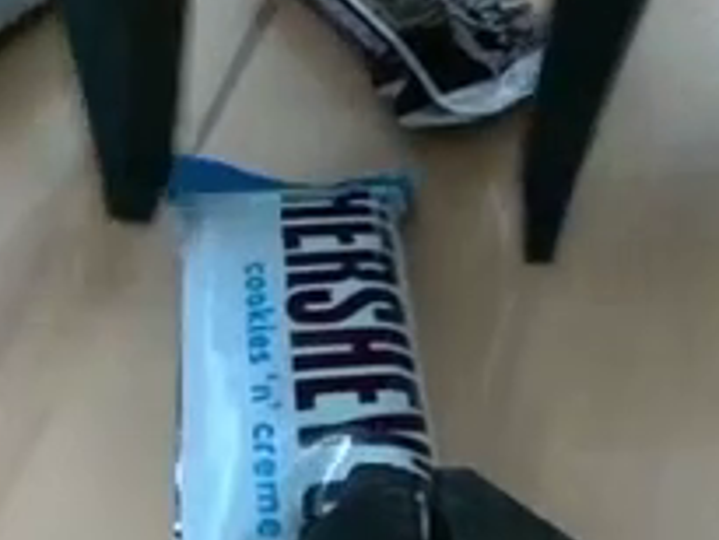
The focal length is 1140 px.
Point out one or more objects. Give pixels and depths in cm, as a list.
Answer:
- blue-and-white candy bar (306, 394): 12.0 cm

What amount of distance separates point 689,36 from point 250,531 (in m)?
0.106

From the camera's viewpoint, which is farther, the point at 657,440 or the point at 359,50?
the point at 359,50

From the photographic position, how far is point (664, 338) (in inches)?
5.21

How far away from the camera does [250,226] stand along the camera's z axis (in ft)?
0.460

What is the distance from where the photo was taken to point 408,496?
0.099m

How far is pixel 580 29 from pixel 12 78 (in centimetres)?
10.8

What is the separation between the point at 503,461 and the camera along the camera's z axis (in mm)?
123

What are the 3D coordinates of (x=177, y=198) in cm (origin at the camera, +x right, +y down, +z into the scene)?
(-2.4, -0.9, 14.9)

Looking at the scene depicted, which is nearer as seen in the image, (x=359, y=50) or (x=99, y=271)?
(x=99, y=271)

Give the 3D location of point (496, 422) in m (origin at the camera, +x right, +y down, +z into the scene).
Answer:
(0.015, 0.017, 0.127)

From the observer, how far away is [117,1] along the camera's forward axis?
0.445ft

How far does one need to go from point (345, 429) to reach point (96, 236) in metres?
0.061

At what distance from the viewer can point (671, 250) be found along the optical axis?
0.142 meters

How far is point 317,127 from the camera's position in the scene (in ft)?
0.560

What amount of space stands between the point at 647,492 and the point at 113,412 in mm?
63

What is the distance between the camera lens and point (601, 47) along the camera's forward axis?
0.126m
